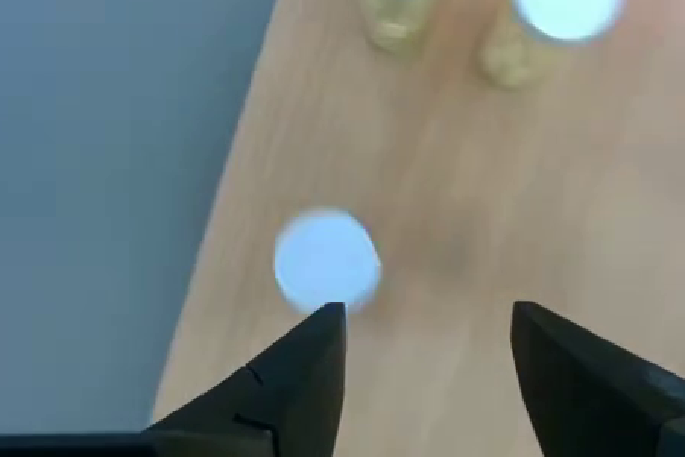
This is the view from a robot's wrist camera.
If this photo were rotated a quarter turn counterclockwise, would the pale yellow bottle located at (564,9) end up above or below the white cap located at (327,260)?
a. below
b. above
b

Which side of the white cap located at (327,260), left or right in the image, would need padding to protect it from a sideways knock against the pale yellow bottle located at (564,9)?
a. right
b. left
a

